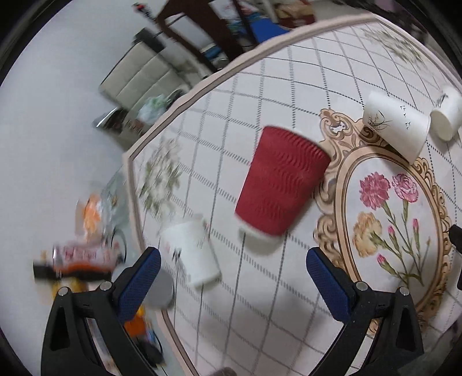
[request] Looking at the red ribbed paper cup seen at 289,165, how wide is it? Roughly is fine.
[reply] Looks like 7 cm.
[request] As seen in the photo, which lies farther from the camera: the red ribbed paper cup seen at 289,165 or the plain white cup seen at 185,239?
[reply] the plain white cup
